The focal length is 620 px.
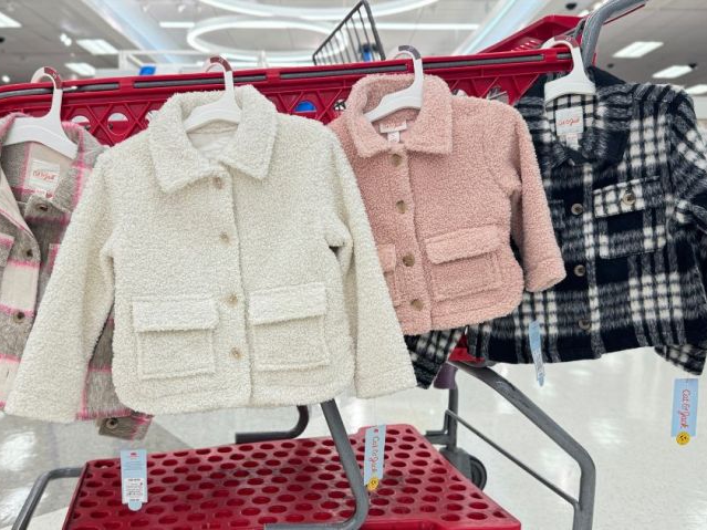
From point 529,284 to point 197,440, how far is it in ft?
5.69

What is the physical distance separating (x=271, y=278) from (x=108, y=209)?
0.31 m

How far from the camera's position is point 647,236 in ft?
4.07

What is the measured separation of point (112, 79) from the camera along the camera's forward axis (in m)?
1.15

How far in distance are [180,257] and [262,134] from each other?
26 centimetres

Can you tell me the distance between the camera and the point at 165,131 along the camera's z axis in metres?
1.06

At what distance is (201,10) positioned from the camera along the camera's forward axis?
30.4 ft

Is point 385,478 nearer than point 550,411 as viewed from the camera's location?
Yes

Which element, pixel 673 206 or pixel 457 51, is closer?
pixel 673 206

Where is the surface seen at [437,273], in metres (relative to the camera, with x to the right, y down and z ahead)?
(0.16, 0.02, 1.18)

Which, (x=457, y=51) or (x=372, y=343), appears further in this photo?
(x=457, y=51)

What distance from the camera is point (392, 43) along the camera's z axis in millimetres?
11570

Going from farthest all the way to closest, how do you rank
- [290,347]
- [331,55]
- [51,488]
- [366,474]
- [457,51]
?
[457,51] > [331,55] > [51,488] > [366,474] > [290,347]

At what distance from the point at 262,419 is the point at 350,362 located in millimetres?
1739

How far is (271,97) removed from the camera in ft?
4.07

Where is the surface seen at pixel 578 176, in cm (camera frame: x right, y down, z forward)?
(44, -17, 126)

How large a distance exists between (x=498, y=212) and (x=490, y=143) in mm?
134

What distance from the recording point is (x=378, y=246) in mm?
1177

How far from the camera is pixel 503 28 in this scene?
9448mm

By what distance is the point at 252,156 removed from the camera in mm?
1068

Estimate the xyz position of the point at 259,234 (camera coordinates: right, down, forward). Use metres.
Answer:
(-0.17, -0.05, 1.08)

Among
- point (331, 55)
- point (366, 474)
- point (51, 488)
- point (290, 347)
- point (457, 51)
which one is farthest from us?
point (457, 51)

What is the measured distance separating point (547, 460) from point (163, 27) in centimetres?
1019
